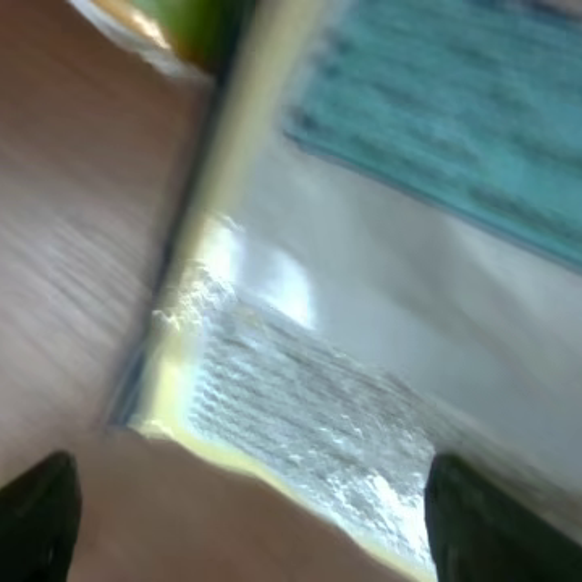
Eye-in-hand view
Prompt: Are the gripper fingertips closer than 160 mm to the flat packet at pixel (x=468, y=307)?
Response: yes

